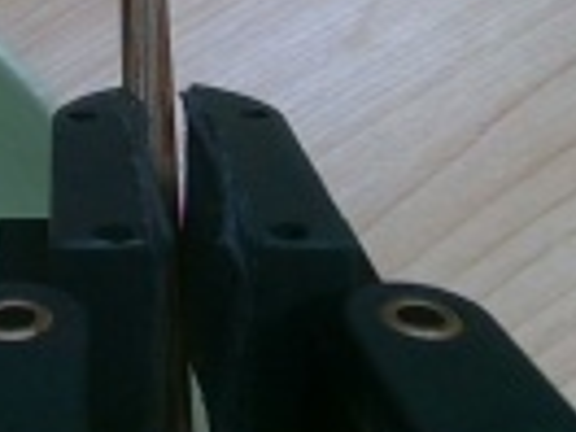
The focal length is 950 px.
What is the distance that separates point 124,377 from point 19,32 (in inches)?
5.92

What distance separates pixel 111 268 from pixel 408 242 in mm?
136

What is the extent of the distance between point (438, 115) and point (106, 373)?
15.3 centimetres

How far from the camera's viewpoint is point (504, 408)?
0.226 feet

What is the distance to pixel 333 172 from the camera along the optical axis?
0.694 feet

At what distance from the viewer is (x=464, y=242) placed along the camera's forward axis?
0.692 feet

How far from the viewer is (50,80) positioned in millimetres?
209

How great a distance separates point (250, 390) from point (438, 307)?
0.055ft

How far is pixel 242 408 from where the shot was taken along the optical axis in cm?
8.3

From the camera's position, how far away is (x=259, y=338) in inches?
3.20

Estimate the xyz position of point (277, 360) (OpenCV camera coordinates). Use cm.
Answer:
(-0.1, 1.2, 8.2)

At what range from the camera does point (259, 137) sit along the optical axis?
0.098m

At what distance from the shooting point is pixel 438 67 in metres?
0.225

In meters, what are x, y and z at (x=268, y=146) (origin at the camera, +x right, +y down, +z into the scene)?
(-0.002, -0.007, 0.096)

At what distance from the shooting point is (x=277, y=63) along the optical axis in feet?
0.719

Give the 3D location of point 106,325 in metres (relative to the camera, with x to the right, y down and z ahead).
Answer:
(-0.015, 0.009, 0.079)
